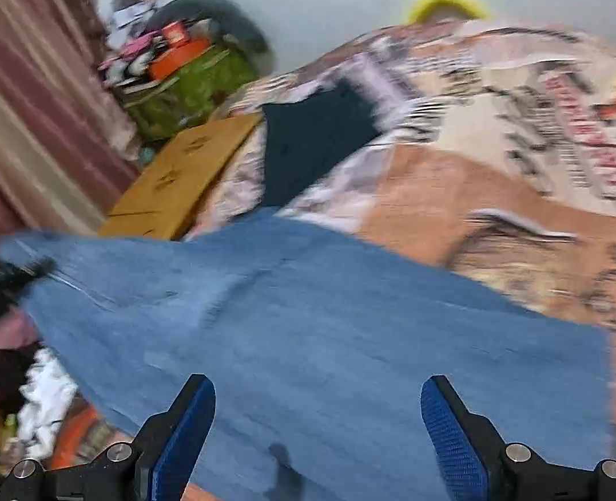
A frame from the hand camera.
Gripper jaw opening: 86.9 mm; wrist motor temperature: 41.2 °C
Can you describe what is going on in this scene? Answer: A large piece of blue fabric is spread out in front of a gripper, on top of a patterned cover in orange, cream and dark tones. Behind it are a very dark cloth, a yellowish-brown panel and a green container piled with colorful items. A striped curtain hangs on the left, and a pale wall is at the back.
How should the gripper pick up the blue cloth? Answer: Pinch a fold or edge of the fabric gently and lift it slowly so it doesn't drag the cover underneath.
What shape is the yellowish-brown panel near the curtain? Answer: It is a flat panel with straight edges, roughly rectangular.
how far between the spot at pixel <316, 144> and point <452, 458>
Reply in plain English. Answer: The distance is about 52.6 centimeters.
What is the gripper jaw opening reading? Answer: 86.9 mm
